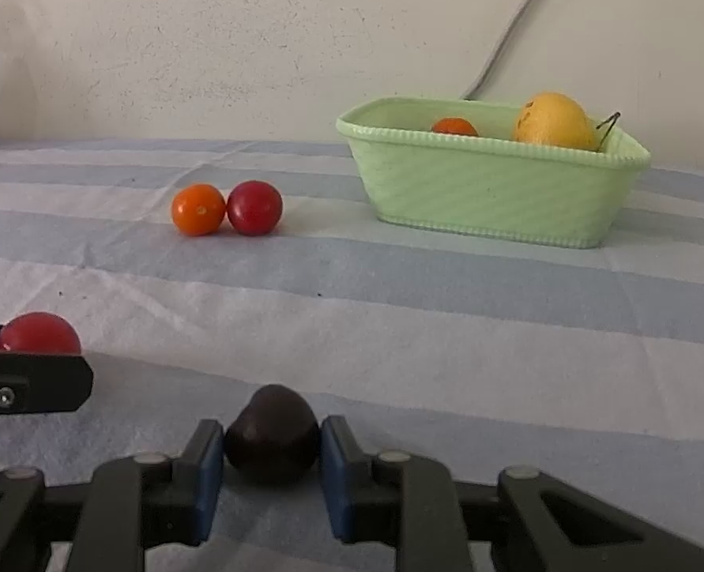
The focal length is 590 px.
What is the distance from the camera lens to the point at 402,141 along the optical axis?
0.281 m

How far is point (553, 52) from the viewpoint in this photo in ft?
1.528

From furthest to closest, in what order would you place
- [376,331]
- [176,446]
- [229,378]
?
[376,331], [229,378], [176,446]

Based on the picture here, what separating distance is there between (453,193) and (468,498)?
0.224m

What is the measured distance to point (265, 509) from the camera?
0.136 metres

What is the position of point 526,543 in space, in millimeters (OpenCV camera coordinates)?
(25, 35, 73)

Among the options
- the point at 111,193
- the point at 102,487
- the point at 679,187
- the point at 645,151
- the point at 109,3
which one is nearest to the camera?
the point at 102,487

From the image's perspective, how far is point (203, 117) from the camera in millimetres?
547

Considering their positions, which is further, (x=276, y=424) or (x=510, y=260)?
(x=510, y=260)

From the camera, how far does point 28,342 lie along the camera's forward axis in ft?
0.553

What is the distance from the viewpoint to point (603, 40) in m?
0.452

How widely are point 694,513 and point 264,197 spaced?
0.239 metres

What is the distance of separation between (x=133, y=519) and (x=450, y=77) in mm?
489

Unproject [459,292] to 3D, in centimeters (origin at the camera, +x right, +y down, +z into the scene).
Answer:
(4.6, 0.3, 25.1)

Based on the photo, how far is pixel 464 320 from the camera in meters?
0.232

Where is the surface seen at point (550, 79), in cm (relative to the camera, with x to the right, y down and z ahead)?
(17.9, -18.1, 47.8)

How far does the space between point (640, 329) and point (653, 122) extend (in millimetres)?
340

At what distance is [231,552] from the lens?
13.3cm

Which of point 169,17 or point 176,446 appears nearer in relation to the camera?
point 176,446

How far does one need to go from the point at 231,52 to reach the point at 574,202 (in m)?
0.367

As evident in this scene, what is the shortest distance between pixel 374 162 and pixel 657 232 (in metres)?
0.182

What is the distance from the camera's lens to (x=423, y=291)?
0.822ft
